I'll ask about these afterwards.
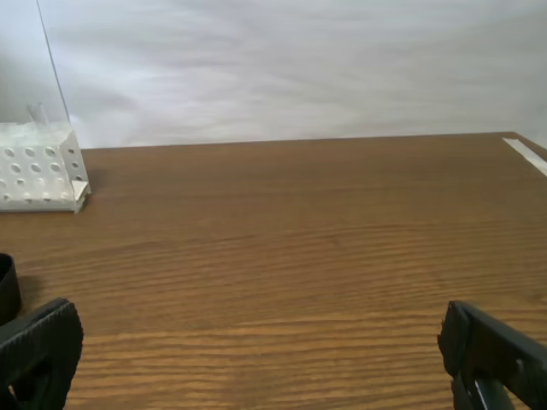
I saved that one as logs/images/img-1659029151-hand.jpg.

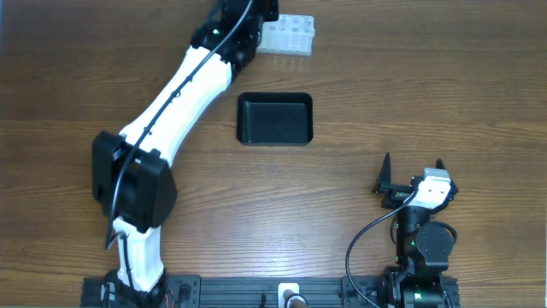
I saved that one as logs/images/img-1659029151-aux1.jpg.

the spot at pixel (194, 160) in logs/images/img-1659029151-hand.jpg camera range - 22.4 inches.
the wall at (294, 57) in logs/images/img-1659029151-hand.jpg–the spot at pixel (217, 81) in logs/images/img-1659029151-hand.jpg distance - 4.8 inches.
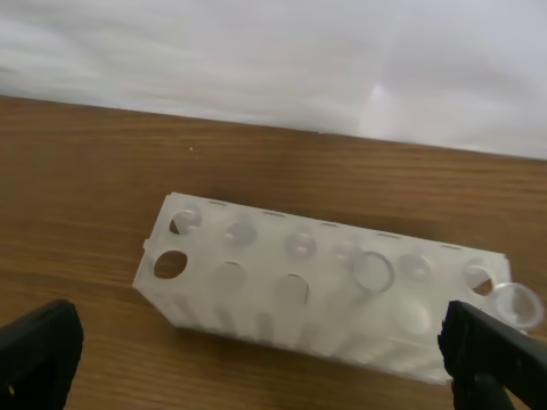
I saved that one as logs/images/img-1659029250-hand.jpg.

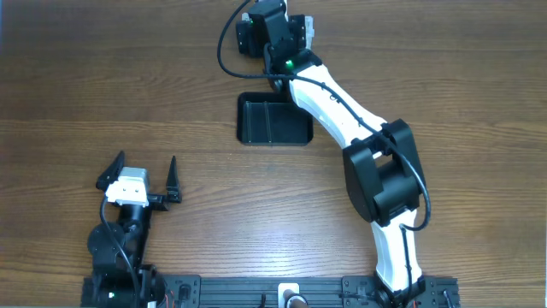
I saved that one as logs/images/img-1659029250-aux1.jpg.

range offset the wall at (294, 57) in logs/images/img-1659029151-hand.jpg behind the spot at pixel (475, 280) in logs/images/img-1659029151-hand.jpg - 7.9 inches.
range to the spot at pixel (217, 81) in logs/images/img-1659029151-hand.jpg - 22.3 inches.
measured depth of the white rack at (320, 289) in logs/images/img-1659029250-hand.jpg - 7.0 inches.
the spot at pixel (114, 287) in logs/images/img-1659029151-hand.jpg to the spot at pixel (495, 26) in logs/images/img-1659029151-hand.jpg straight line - 25.6 inches.
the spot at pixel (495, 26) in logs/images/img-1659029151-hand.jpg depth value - 23.0 inches.
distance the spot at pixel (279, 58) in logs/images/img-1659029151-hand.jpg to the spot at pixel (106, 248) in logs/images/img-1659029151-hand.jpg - 14.6 inches.
